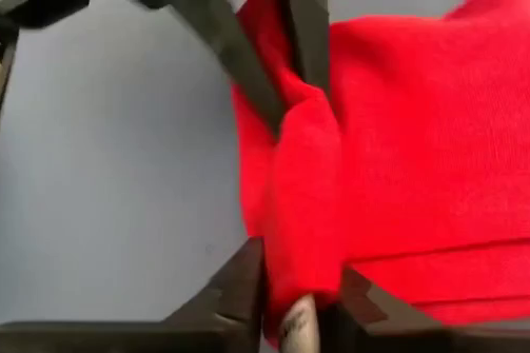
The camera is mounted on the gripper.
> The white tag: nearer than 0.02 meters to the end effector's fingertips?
No
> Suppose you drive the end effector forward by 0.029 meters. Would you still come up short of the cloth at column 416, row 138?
No
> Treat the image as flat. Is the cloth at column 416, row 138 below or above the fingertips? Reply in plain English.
In the image, the cloth at column 416, row 138 is above the fingertips.
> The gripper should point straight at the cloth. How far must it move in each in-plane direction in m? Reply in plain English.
0.045 meters to the right and 0.032 meters up in the end effector's frame.
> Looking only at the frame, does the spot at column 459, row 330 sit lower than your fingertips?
Yes.
